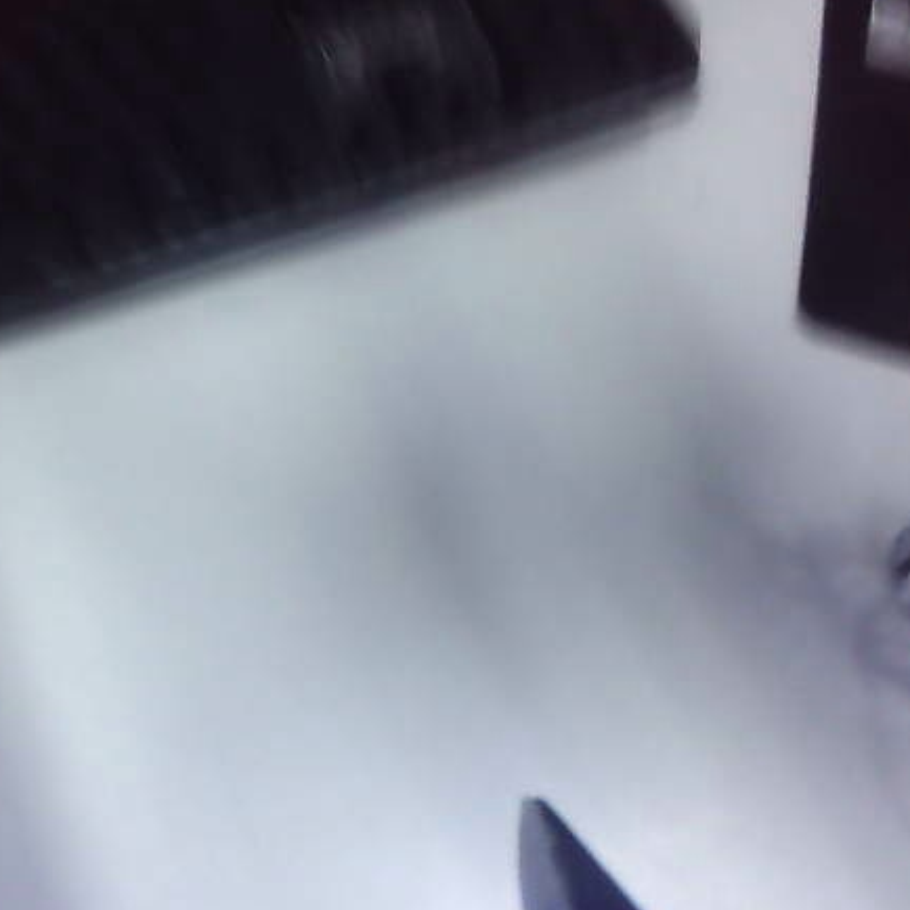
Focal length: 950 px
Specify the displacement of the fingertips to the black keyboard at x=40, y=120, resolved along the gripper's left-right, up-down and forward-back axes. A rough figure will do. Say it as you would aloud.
left eighty-three millimetres / up eighteen millimetres / forward two hundred fifty-one millimetres
